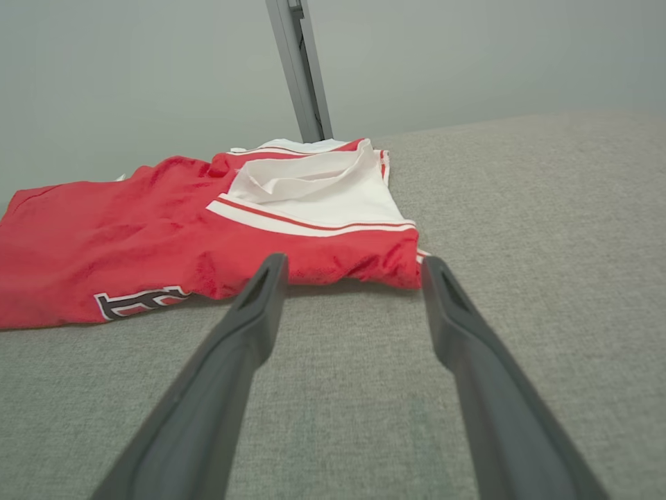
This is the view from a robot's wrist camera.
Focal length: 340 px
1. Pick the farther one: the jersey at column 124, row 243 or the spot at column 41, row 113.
The spot at column 41, row 113
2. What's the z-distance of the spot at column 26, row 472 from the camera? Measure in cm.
15.6 cm
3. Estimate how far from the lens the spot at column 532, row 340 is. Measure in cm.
15.2 cm
